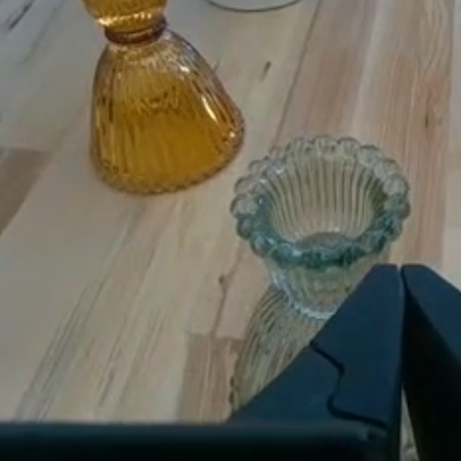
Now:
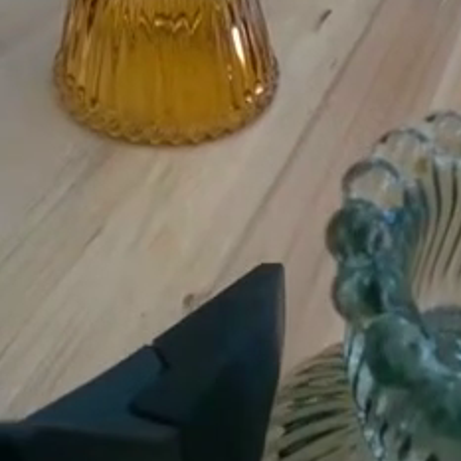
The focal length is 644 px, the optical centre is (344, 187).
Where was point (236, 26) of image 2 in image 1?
[203, 96]
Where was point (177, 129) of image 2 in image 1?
[184, 176]
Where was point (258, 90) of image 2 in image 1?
[231, 135]
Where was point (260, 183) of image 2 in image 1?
hidden
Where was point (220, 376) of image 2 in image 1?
on the gripper
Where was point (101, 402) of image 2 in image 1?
on the gripper
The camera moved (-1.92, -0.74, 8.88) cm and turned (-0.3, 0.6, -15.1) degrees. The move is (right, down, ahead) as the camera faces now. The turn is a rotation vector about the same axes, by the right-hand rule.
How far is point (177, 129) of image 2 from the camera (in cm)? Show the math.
In image 1: (184, 176)
Lens distortion: small
Corrected for the turn = (184, 176) rotated by (0.3, -0.6, 15.1) degrees = (186, 130)
Disparity in x = 186 - 177 = 9 px, too small to triangulate
Depth by eye: about 18.8 cm
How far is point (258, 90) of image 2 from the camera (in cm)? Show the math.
In image 1: (231, 135)
Lens distortion: small
Corrected for the turn = (231, 135) rotated by (0.3, -0.6, 15.1) degrees = (242, 103)
Disparity in x = 242 - 258 = -16 px
Pixels from centre = 242 - 344 = -102 px
Depth = (focal length * move right - pixels from centre * move ahead) / disparity = (644 * (-1.92) - (-102) * 8.88) / (-16) = (-1236.48 - (-905.76)) / (-16) = -330.72 / (-16) = 20.7 cm
